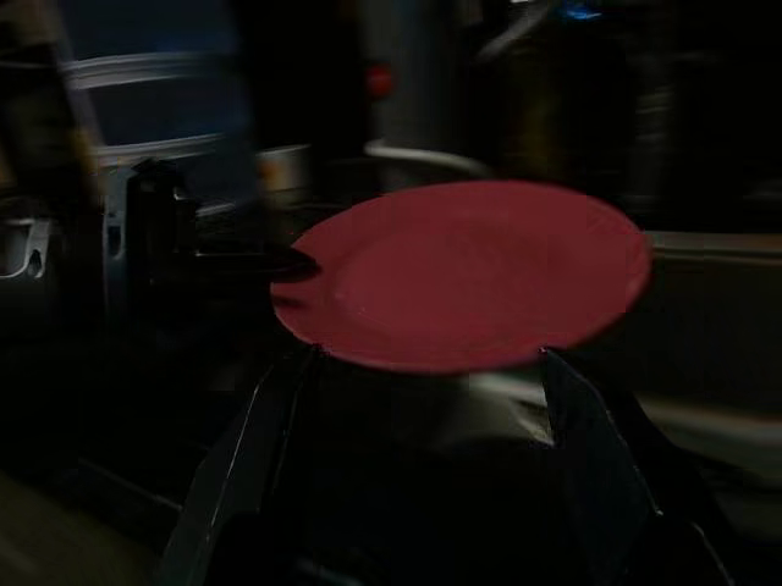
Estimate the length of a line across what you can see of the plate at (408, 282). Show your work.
Actual span ≈ 20.6 cm
Edge pixels: (270, 295), (651, 260)
Apparent span = √((651 − 270)² + (295 − 260)²) = 383 px
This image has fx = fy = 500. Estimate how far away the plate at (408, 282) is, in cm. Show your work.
Distance = focal length × actual span / apparent span = 500 × 20.6 / 383 = 26.9 cm
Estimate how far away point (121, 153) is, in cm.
67.0
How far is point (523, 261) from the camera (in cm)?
29.7
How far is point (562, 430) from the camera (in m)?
0.098
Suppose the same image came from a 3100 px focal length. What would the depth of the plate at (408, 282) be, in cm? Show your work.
Distance = focal length × actual span / apparent span = 3100 × 20.6 / 383 = 166.7 cm
